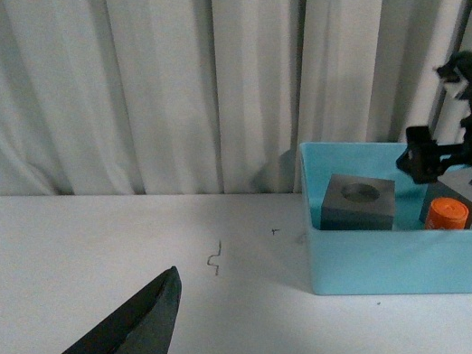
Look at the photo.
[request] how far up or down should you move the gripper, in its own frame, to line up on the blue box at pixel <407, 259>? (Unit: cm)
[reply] down by 19.2 centimetres
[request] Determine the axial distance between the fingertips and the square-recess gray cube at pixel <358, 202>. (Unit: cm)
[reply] 31.5 centimetres
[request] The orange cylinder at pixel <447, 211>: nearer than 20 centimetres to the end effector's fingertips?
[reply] no
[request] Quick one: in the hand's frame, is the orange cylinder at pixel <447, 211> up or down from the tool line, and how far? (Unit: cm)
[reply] down by 17.1 centimetres
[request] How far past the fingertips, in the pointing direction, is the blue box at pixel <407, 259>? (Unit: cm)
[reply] 23.4 centimetres
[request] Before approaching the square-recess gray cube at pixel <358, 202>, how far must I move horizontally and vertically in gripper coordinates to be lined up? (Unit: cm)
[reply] right by 8.2 centimetres, down by 16.6 centimetres
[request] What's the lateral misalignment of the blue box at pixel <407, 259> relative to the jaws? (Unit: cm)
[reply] right by 12.5 centimetres
